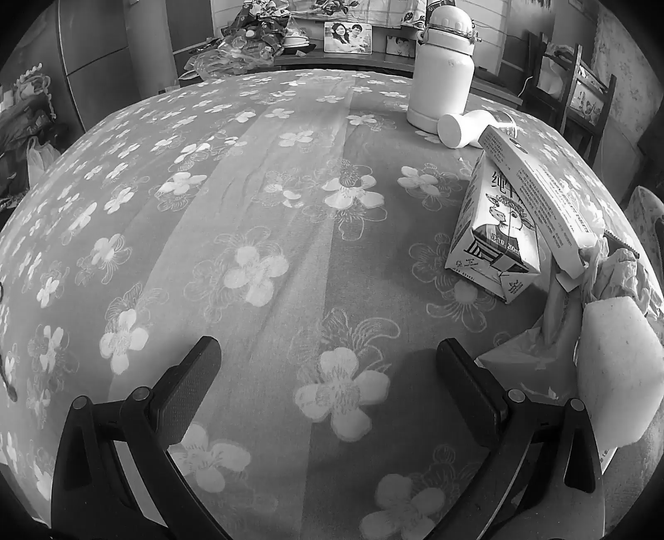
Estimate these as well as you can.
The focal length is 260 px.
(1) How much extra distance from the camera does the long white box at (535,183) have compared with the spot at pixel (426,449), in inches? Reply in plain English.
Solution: Depth-wise, the long white box at (535,183) exceeds the spot at pixel (426,449) by 1.0 inches.
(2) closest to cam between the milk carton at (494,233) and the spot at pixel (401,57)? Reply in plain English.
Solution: Of the milk carton at (494,233) and the spot at pixel (401,57), the shallower in depth is the milk carton at (494,233).
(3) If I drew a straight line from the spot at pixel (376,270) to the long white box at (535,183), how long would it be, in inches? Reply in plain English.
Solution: The segment joining the spot at pixel (376,270) and the long white box at (535,183) has a length of 4.6 inches.
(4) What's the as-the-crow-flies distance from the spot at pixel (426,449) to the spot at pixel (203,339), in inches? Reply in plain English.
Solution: A string stretched from the spot at pixel (426,449) to the spot at pixel (203,339) would measure 4.4 inches.
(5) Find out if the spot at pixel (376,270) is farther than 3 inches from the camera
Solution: Yes
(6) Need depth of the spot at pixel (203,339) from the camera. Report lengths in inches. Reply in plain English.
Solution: Seen from the camera, the spot at pixel (203,339) lies at a depth of 4.0 inches.
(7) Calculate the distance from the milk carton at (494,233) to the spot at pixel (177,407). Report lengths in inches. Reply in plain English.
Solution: The spot at pixel (177,407) lies at a distance from the milk carton at (494,233) of about 6.1 inches.
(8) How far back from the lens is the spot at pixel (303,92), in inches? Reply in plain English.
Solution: The spot at pixel (303,92) lies at roughly 13.5 inches from the camera.
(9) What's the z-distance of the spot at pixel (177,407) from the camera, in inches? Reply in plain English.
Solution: In camera coordinates, the spot at pixel (177,407) has a depth of 2.7 inches.
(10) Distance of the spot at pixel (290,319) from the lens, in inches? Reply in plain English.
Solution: The spot at pixel (290,319) sits 4.9 inches from the camera.
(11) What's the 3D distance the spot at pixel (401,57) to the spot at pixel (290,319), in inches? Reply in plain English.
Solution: The 3D distance between the spot at pixel (401,57) and the spot at pixel (290,319) comes to 61.4 inches.
